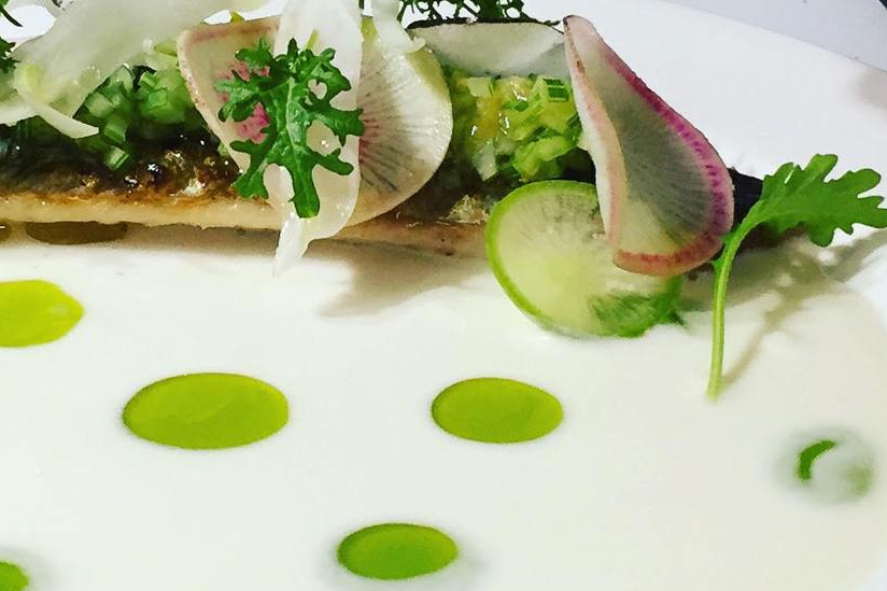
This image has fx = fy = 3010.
closer to camera (the white cream sauce vs the shaved fennel slice at pixel (79, 52)) ... white cream sauce
depth reading for the grilled fish fillet (centimetres) ... 43.9
the curly green herb sprig at pixel (291, 120) range from camera (centimetres) ... 41.7
the pink-edged radish slice at pixel (645, 164) camera range (centimetres) ... 42.2
farthest of the surface at (774, 116) and the surface at (135, 530) ... surface at (774, 116)
nearer to lens (the surface at (869, 521) / the surface at (423, 3)) ... surface at (869, 521)
